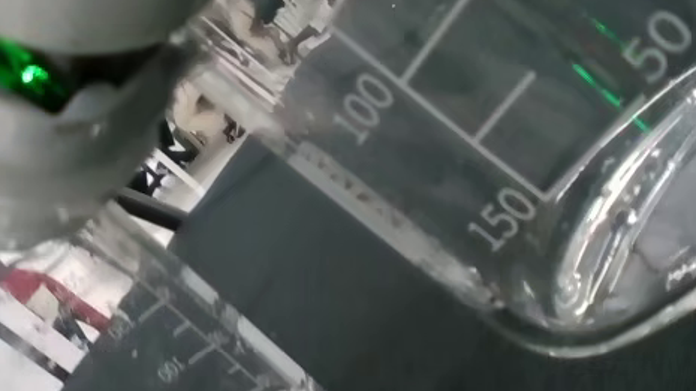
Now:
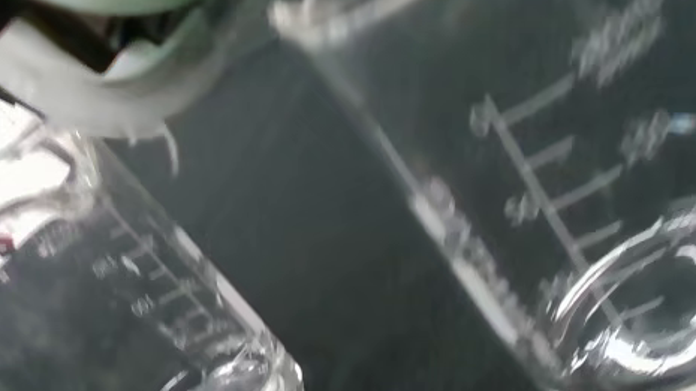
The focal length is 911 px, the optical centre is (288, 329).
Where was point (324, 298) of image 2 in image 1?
[385, 343]
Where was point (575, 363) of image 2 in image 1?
moved
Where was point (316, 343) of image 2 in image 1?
out of view
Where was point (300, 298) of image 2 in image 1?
[359, 347]
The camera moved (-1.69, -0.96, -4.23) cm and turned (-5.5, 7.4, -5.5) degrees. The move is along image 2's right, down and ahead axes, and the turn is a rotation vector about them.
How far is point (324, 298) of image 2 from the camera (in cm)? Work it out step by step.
Same point in image 1: (385, 343)
Lens distortion: small
With the camera's turn undone = (385, 343) rotated by (5.5, -7.4, 5.5) degrees = (270, 259)
Parallax in x = 270 − 324 = -54 px
Pixels from centre = 270 − 288 = -18 px
Depth = (focal length × move right − pixels from centre × move ahead) ÷ parallax = (911 × (-1.69) − (-18) × (-4.23)) ÷ (-54) = (-1539.59 − 76.14) ÷ (-54) = -1615.73 ÷ (-54) = 29.9 cm
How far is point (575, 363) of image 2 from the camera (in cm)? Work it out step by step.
Same point in image 1: it moved, so can't triangulate
Depth ≈ 19.6 cm
